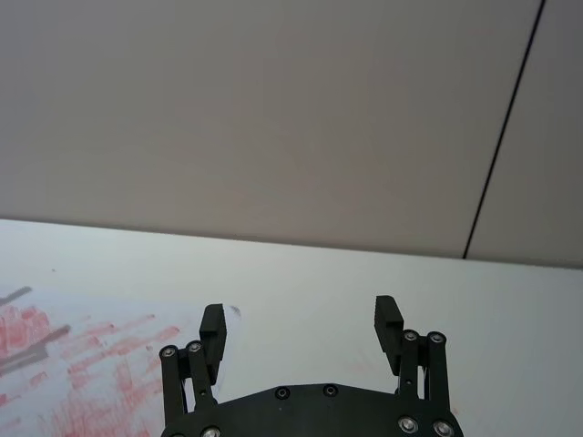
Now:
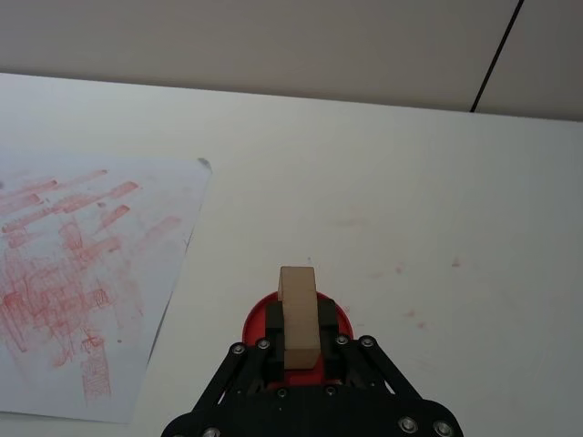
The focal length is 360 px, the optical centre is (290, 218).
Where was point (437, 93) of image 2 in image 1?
[431, 245]
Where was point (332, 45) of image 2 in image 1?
[341, 209]
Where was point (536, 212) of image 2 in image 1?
[527, 360]
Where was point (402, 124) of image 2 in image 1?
[402, 273]
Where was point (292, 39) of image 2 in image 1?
[309, 205]
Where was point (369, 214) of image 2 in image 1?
[376, 360]
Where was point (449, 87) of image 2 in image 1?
[441, 241]
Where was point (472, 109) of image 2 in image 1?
[464, 255]
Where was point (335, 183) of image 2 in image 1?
[346, 329]
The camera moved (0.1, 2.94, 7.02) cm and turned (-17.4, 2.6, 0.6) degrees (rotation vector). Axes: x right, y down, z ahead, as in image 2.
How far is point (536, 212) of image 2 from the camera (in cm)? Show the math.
Match in image 1: (527, 360)
Lens distortion: small
With the camera's turn undone = (527, 360) rotated by (17.4, -2.6, -0.6) degrees = (491, 240)
Parallax in x = 491 - 536 = -45 px
Pixels from centre = 491 - 290 = 201 px
Depth = (focal length * move right - pixels from centre * move ahead) / parallax = (360 * 0.1 - 201 * 7.02) / (-45) = (36 - 1411.02) / (-45) = -1375.02 / (-45) = 30.6 cm
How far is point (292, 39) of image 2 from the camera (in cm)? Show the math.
Match in image 1: (309, 205)
Lens distortion: small
With the camera's turn undone = (309, 205) rotated by (17.4, -2.6, -0.6) degrees = (292, 91)
Parallax in y = 91 - 39 = 52 px
Pixels from centre = 91 - 218 = -127 px
Depth = (focal length * move down - pixels from centre * move ahead) / parallax = (360 * 2.94 - (-127) * 7.02) / 52 = (1058.4 - (-891.54)) / 52 = 1949.94 / 52 = 37.5 cm
